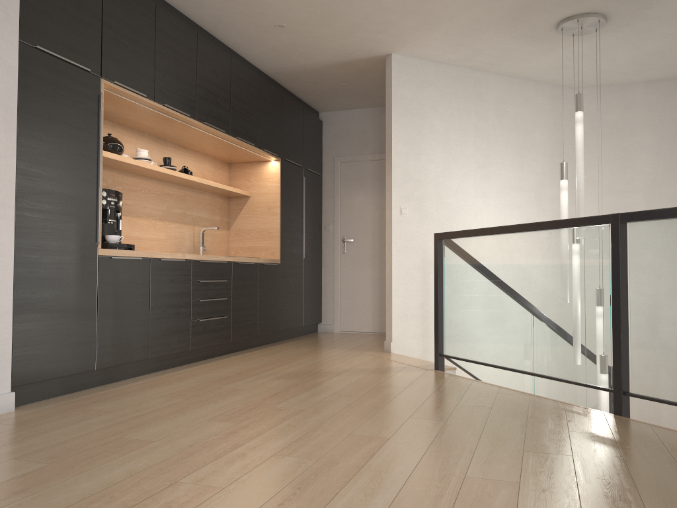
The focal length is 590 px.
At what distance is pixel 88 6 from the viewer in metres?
3.51

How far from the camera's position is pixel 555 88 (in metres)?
6.18

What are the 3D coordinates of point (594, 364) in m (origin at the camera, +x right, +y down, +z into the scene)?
(1.33, 0.57, 3.06)

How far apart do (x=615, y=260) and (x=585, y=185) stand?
3.60 metres

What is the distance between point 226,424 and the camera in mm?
2696

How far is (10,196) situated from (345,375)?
7.58ft

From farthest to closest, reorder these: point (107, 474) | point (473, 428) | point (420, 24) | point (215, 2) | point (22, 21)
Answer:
point (420, 24)
point (215, 2)
point (22, 21)
point (473, 428)
point (107, 474)

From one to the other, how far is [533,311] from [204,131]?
298cm

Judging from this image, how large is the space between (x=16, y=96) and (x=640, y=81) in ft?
18.8

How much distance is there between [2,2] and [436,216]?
3.74 m

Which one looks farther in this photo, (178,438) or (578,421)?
(578,421)

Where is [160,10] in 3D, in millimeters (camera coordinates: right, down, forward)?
(-1264, -1730, 4173)

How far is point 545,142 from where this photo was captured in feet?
20.0

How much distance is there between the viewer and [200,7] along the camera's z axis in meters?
4.41

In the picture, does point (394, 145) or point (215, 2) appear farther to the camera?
point (394, 145)

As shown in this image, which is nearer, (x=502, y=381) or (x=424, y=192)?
(x=502, y=381)

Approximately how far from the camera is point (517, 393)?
3441mm

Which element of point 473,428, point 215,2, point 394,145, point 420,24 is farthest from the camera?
point 394,145

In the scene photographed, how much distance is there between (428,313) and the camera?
5397 mm

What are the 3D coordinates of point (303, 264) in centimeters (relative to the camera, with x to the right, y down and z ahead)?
(-39, 12, 662)

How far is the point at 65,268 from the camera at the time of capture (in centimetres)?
331

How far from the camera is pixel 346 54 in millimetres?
5344

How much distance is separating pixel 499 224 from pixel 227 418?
3.81 m
